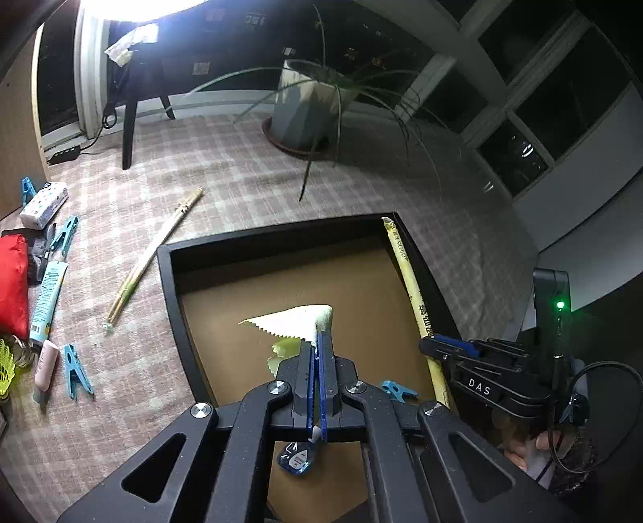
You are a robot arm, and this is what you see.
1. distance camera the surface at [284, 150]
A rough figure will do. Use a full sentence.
Measured from the camera, the surface at [284, 150] is 390 millimeters away.
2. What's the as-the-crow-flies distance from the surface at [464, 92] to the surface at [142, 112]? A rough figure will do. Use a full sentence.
The direct distance between the surface at [464, 92] and the surface at [142, 112] works out to 1193 millimeters.
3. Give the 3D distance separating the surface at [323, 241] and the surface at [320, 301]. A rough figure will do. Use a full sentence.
The surface at [323, 241] and the surface at [320, 301] are 78 millimeters apart.
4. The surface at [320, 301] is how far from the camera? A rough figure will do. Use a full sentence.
The z-distance from the camera to the surface at [320, 301] is 290 millimeters.
